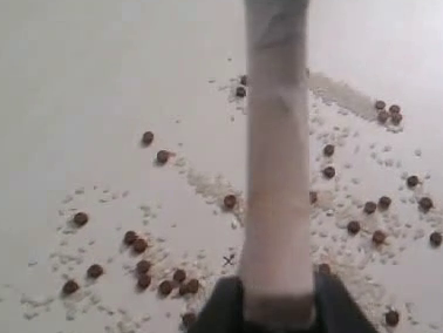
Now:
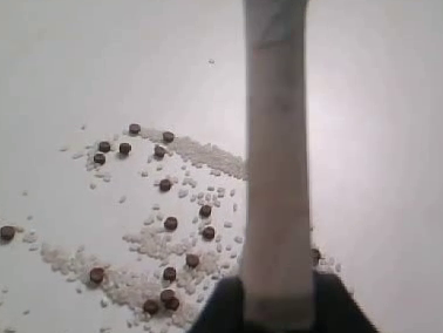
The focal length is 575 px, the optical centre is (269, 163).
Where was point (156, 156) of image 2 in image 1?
hidden
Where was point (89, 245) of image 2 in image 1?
[226, 173]
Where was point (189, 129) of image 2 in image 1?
[324, 64]
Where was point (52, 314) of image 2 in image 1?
[193, 230]
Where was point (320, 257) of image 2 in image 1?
[431, 204]
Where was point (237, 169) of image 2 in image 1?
[364, 109]
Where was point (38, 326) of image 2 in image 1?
[182, 238]
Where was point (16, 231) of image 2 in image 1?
[170, 155]
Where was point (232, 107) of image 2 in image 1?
[370, 41]
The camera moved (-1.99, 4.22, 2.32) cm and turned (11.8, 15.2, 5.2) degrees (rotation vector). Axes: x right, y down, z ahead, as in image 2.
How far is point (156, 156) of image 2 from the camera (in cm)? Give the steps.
Match in image 1: hidden, so can't triangulate
Estimated depth ≈ 38.3 cm
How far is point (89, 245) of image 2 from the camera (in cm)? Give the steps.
Match in image 1: (226, 173)
Lens distortion: small
Without the rotation = (226, 173) rotated by (-11.8, -15.2, -5.2) degrees = (69, 310)
Shift in y = 310 - 245 = 65 px
Pixels from centre = 310 - 163 = 147 px
Depth = (focal length × move down - pixels from centre × move ahead) / shift = (575 × 4.22 - 147 × 2.32) / 65 = (2426.5 - 341.04) / 65 = 2085.46 / 65 = 32.1 cm
